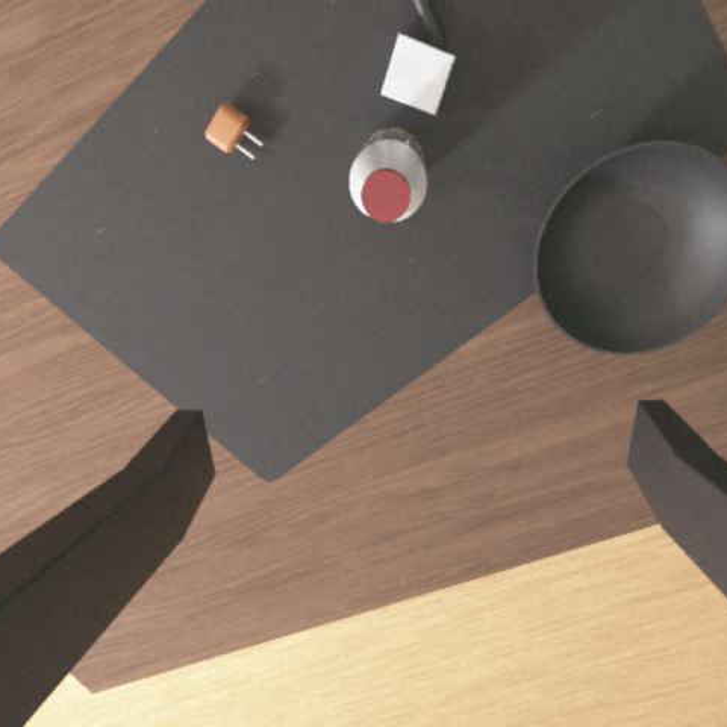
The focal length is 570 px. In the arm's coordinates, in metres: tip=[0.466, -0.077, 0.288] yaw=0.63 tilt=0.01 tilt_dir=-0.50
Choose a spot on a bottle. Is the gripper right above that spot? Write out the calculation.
Bottle: at (388, 184)
Going straight down, the gripper lands at: (413, 187)
Offset right in the picture ~ -0.015 m
Offset up in the picture ~ 0.007 m
Picture right, in the arm's axes = (cos(yaw), sin(yaw)) = (cos(0.63), sin(0.63)) = (0.808, 0.589)
Picture up, in the arm's axes = (-sin(yaw), cos(yaw)) = (-0.589, 0.808)
Move = offset right * picture right + offset up * picture up = -0.015 * (0.808, 0.589) + 0.007 * (-0.589, 0.808) = (-0.016, -0.003) m
Goal = tip + move = (0.466, -0.077) + (-0.016, -0.003) = (0.450, -0.080) m
Length of the move = sqrt((-0.016)**2 + (-0.003)**2) = 0.016 m
Lined up (within 0.02 m)? 0.016 < 0.02, so yes
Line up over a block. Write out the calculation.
Block: at (417, 74)
Going straight down, the gripper lands at: (413, 187)
Offset right in the picture ~ 0.005 m
Offset up in the picture ~ 0.064 m
Picture right, in the arm's axes = (cos(yaw), sin(yaw)) = (cos(0.63), sin(0.63)) = (0.808, 0.589)
Picture up, in the arm's axes = (-sin(yaw), cos(yaw)) = (-0.589, 0.808)
Move = offset right * picture right + offset up * picture up = 0.005 * (0.808, 0.589) + 0.064 * (-0.589, 0.808) = (-0.034, 0.055) m
Goal = tip + move = (0.466, -0.077) + (-0.034, 0.055) = (0.432, -0.022) m
Length of the move = sqrt((-0.034)**2 + 0.055**2) = 0.065 m
Lined up to begin with (within 0.02 m)? 0.065 >= 0.02, so no
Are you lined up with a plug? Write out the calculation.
Plug: at (229, 129)
Going straight down, the gripper lands at: (413, 187)
Offset right in the picture ~ -0.145 m
Offset up in the picture ~ 0.027 m
Picture right, in the arm's axes = (cos(yaw), sin(yaw)) = (cos(0.63), sin(0.63)) = (0.808, 0.589)
Picture up, in the arm's axes = (-sin(yaw), cos(yaw)) = (-0.589, 0.808)
Move = offset right * picture right + offset up * picture up = -0.145 * (0.808, 0.589) + 0.027 * (-0.589, 0.808) = (-0.133, -0.064) m
Goal = tip + move = (0.466, -0.077) + (-0.133, -0.064) = (0.333, -0.141) m
Length of the move = sqrt((-0.133)**2 + (-0.064)**2) = 0.148 m
Lined up (within 0.02 m)? 0.148 >= 0.02, so no
